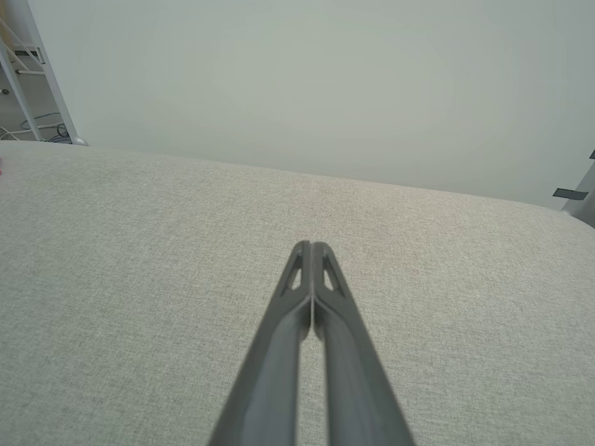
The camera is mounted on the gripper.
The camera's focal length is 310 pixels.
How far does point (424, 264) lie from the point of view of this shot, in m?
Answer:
0.307 meters
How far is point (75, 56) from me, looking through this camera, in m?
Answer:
0.646 meters
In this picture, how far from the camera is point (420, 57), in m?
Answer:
0.523 meters
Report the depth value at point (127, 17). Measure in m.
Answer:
0.574 meters
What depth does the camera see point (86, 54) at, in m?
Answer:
0.638 meters
